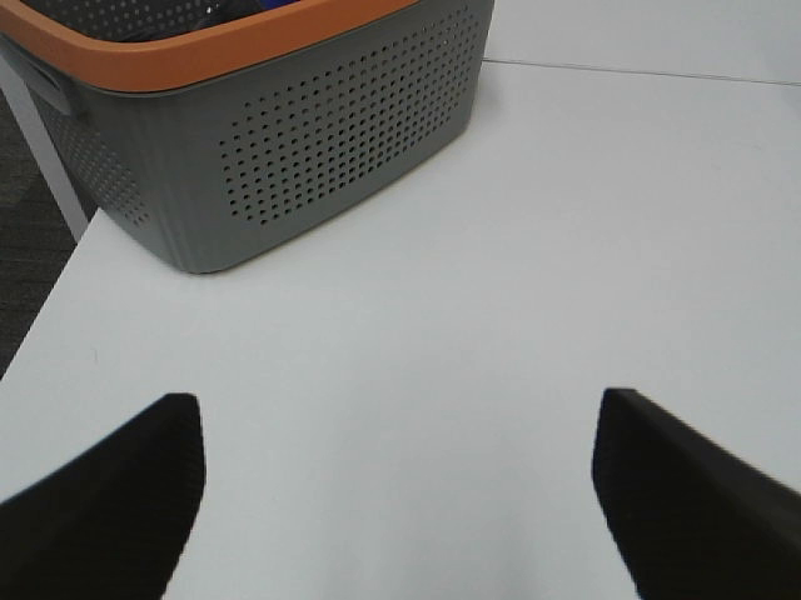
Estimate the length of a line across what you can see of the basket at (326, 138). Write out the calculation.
Physical size ≈ 33.7 cm
Opposite edges: (54, 137), (454, 137)
Apparent size = 454 - 54 = 400 px
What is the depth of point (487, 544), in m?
0.352
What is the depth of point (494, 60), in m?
0.708
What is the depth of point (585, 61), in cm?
71.5
